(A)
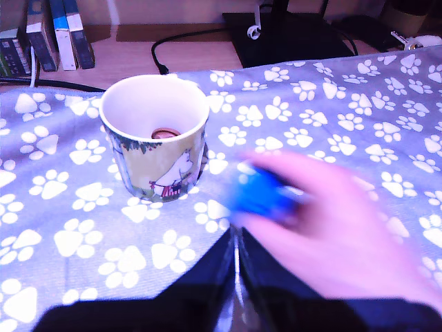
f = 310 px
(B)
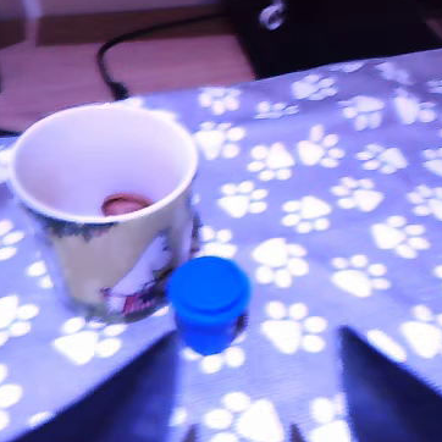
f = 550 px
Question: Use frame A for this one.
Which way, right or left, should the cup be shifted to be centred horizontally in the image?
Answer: right

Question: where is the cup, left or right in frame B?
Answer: left

